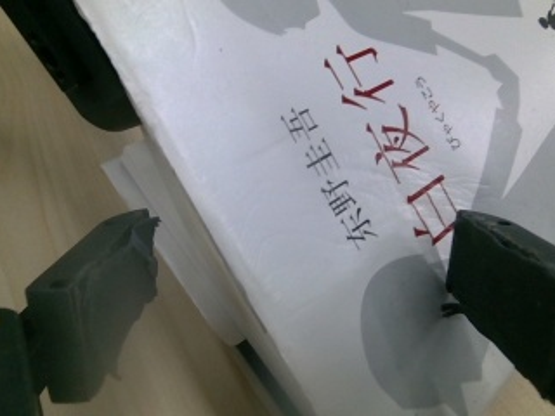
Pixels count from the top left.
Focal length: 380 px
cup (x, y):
Cup not visible
cover position in the image:
x=333, y=130
